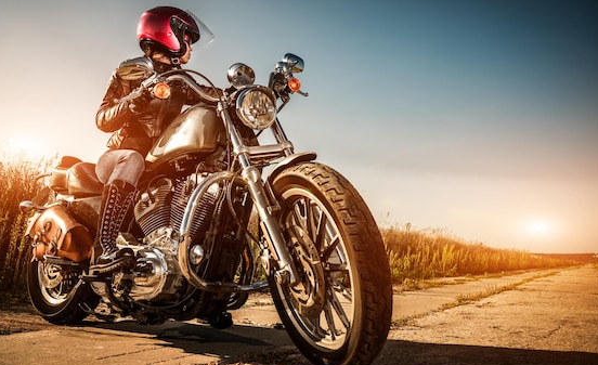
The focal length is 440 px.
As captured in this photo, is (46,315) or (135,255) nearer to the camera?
(135,255)

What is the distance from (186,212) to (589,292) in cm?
571

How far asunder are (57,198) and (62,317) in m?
0.89

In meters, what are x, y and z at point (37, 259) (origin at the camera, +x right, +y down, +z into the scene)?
(-1.90, 0.56, 3.23)

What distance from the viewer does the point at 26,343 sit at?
7.66 feet

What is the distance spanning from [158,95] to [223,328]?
1.62 meters

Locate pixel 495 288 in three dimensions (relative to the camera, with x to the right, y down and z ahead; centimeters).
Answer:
(271, 146, 609)

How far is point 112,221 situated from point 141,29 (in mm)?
1288

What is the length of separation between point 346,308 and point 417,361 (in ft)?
4.91

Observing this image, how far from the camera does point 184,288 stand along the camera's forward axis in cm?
239

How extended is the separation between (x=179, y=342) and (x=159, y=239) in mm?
604

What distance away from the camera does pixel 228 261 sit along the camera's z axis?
2.41m

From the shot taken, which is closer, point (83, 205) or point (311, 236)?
point (311, 236)

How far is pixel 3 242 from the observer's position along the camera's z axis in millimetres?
4906

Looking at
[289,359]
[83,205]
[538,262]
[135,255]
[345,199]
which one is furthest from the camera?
[538,262]

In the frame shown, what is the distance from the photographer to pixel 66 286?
10.9 feet

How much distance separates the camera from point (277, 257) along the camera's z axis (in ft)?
6.72

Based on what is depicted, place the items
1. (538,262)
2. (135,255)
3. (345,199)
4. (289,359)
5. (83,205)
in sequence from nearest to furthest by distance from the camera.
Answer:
(345,199) → (289,359) → (135,255) → (83,205) → (538,262)

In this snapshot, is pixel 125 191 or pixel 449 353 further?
pixel 125 191

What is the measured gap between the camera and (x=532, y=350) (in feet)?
7.24

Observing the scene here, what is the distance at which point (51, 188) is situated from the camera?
3.49 m

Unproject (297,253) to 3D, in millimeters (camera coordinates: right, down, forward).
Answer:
(-8, 337, 2086)

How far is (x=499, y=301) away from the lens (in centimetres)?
447
